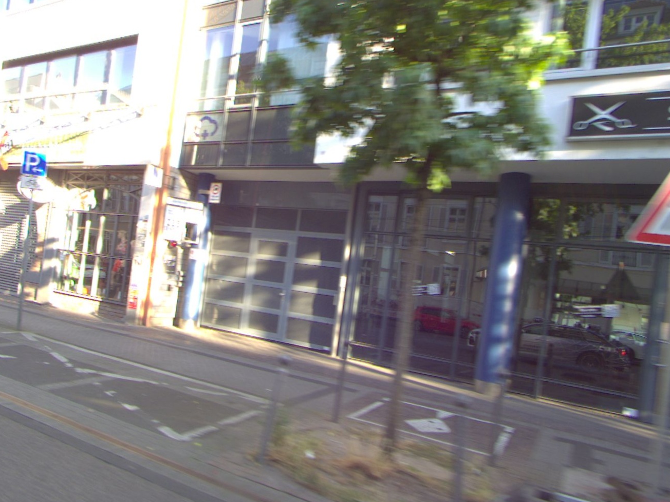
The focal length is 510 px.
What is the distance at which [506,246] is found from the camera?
872 centimetres

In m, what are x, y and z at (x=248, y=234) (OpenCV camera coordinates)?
(-2.09, -0.38, 11.99)

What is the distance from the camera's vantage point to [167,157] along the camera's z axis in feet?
37.1

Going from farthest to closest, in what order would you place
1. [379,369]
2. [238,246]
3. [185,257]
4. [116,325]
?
1. [238,246]
2. [185,257]
3. [116,325]
4. [379,369]

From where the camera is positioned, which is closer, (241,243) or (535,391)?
(535,391)

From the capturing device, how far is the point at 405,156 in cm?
398

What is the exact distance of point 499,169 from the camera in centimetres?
415

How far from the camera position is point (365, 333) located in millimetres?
10464

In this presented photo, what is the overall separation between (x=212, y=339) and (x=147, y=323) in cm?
165

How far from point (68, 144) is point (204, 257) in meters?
4.71

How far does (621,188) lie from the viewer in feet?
28.9

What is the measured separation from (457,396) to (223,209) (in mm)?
7486

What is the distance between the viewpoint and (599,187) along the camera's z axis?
29.3 feet

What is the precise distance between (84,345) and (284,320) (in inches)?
173

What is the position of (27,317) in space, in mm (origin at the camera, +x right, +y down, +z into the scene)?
(-6707, 1393, 10318)

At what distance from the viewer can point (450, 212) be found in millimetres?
9846

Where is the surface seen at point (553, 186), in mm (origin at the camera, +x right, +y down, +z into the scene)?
(3677, -1037, 9208)

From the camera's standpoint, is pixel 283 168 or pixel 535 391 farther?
pixel 283 168

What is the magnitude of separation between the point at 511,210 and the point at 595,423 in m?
3.33

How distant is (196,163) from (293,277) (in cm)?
332

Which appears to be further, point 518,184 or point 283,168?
point 283,168

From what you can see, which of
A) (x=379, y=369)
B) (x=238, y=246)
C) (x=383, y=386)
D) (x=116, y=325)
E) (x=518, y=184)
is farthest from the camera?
(x=238, y=246)

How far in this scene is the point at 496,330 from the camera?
28.5ft
